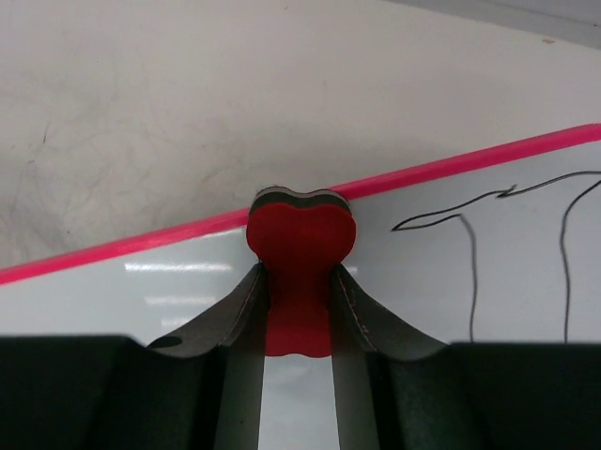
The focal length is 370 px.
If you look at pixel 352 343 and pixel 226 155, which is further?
pixel 226 155

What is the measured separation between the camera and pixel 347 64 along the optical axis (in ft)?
1.095

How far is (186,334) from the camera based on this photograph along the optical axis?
0.256 feet

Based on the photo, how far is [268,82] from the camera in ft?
1.128

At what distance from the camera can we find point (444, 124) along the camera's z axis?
316 mm

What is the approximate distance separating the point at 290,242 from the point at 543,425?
4.11 inches

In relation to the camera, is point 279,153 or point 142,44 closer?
point 279,153

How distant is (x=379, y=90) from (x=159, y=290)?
261mm

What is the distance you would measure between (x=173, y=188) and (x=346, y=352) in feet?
0.978

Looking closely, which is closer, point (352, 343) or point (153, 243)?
point (352, 343)

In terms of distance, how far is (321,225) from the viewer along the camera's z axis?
12.9 cm

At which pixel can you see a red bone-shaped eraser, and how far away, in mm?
(300, 246), 132 mm

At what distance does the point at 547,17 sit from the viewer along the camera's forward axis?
317 mm

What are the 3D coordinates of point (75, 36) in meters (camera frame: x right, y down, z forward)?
(-0.240, -0.206, 0.385)

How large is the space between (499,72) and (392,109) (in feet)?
0.313

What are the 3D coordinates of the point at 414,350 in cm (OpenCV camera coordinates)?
(2.1, 2.3, 6.9)

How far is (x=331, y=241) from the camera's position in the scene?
0.432 feet

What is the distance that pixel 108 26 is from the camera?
1.246 ft
